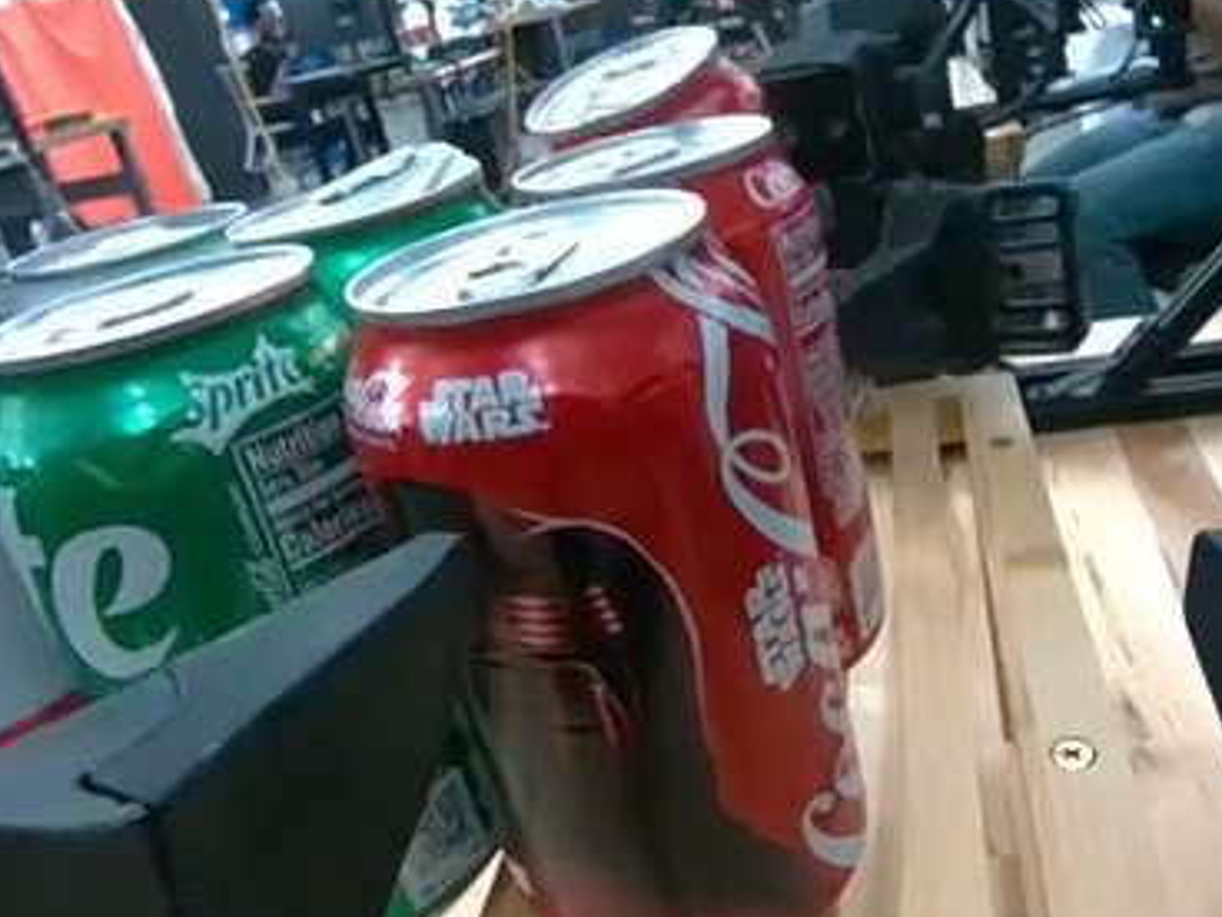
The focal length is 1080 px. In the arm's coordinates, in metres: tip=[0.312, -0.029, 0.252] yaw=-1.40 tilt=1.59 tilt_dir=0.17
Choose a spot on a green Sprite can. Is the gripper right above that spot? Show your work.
Green Sprite can: at (171, 470)
Where the gripper would land: below the picture
Offset right in the picture ≈ -0.091 m
Offset up in the picture ≈ 0.043 m
Picture right, in the arm's axes = (cos(yaw), sin(yaw)) = (cos(-1.40), sin(-1.40)) = (0.170, -0.985)
Picture up, in the arm's axes = (-sin(yaw), cos(yaw)) = (0.985, 0.170)
Move = offset right × picture right + offset up × picture up = -0.091 × (0.170, -0.985) + 0.043 × (0.985, 0.170) = (0.027, 0.097) m
New position = tip + move = (0.312, -0.029) + (0.027, 0.097) = (0.339, 0.068) m
Distance to move = √(0.027² + 0.097²) = 0.101 m
Lined up (within 0.02 m)? 0.101 ≥ 0.02, so no
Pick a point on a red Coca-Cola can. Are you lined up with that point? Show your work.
Red Coca-Cola can: at (662, 78)
Where the gripper would land: below the picture
Offset right in the picture ≈ -0.020 m
Offset up in the picture ≈ 0.151 m
Picture right, in the arm's axes = (cos(yaw), sin(yaw)) = (cos(-1.40), sin(-1.40)) = (0.170, -0.985)
Picture up, in the arm's axes = (-sin(yaw), cos(yaw)) = (0.985, 0.170)
Move = offset right × picture right + offset up × picture up = -0.020 × (0.170, -0.985) + 0.151 × (0.985, 0.170) = (0.145, 0.045) m
New position = tip + move = (0.312, -0.029) + (0.145, 0.045) = (0.457, 0.016) m
Distance to move = √(0.145² + 0.045²) = 0.152 m
Lined up (within 0.02 m)? 0.152 ≥ 0.02, so no
